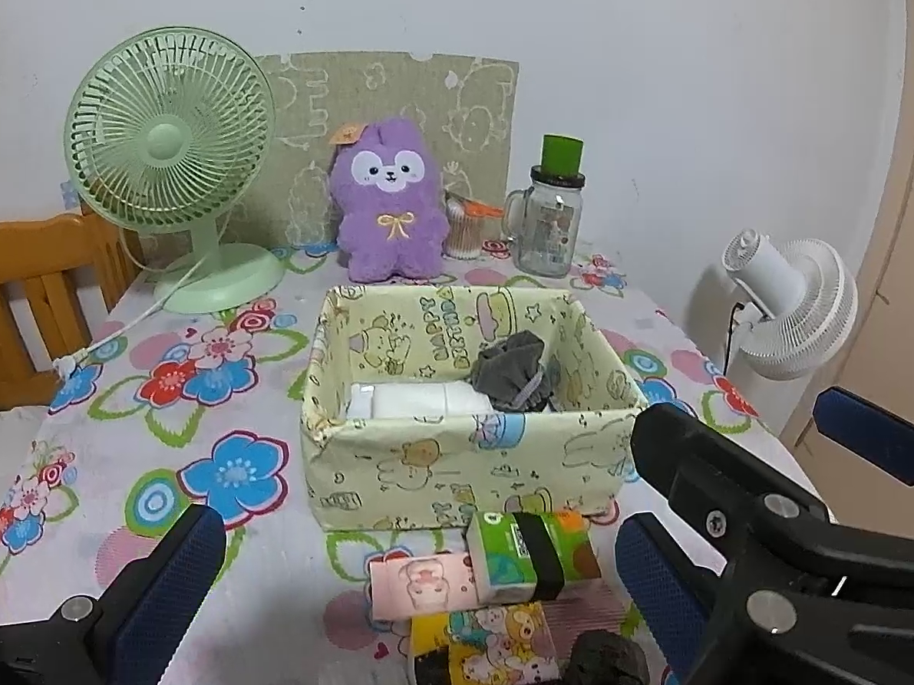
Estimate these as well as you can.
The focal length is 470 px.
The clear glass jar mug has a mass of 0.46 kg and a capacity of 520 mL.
Prompt: Give the depth of the grey cloth at pixel (513, 368) relative to the camera. A rough figure will do. Say it as you would aloud.
Response: Three hundred fifty-two millimetres.

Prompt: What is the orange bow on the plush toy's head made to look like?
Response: The bow is on its chest.

Prompt: Give me the direct distance from the flowered table at pixel (167, 422) to the grey cloth at pixel (513, 368). A rough figure will do. Say it as you would aloud.
Response: Two hundred ninety millimetres.

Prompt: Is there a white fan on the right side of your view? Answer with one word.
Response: Yes

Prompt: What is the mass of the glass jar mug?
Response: The glass jar mug has a mass of 0.46 kg.

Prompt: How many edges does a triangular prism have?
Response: A triangular prism has nine edges.

Prompt: What depth does the camera see the purple plush at pixel (386, 215) at? A rough figure will do. Say it as you would aloud.
Response: Five hundred forty-six millimetres.

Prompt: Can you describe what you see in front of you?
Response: A table with a floral cloth holds an open fabric box with cartoon prints, and a few colorful packets lie in front of it. Behind the box are a soft toy, a glass jar mug and a pale green fan. Another fan is off to the right, and part of a wooden seat shows on the left.

